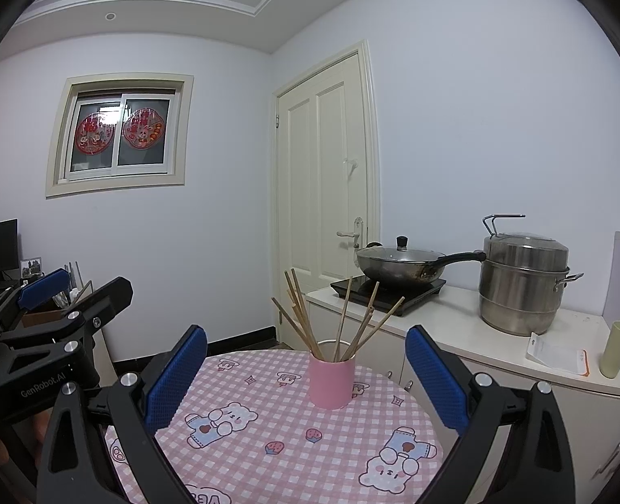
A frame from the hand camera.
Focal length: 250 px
1. Give the range difference of the point at [348, 335] relative to the point at [244, 393].
A. 17.7 cm
B. 7.1 cm
C. 11.2 cm
D. 28.0 cm
D
2. Looking at this photo, what's the depth of the point at [442, 364]?
A. 8.2 cm
B. 34.2 cm
C. 16.8 cm
A
3. i need the depth for the point at [187, 362]
A. 18.4 cm
B. 8.9 cm
B
4. If I'm looking through this camera, how far away is the point at [326, 451]?
A. 28.5 cm
B. 13.8 cm
C. 58.8 cm
D. 121.1 cm
A
5. I'm wondering how far the point at [187, 362] is from the point at [326, 451].
A. 69.5 cm
B. 32.8 cm
B
6. Which is further off, the point at [232, 417] or the point at [118, 334]?
A. the point at [118, 334]
B. the point at [232, 417]
A
7. Give the 3D distance separating the point at [244, 393] and the point at [442, 364].
A. 45.3 cm
B. 22.6 cm
A
8. Any idea how far the point at [118, 334] is from the point at [232, 417]?
A. 668.6 cm
B. 1409.8 cm
C. 150.4 cm
D. 317.1 cm
C
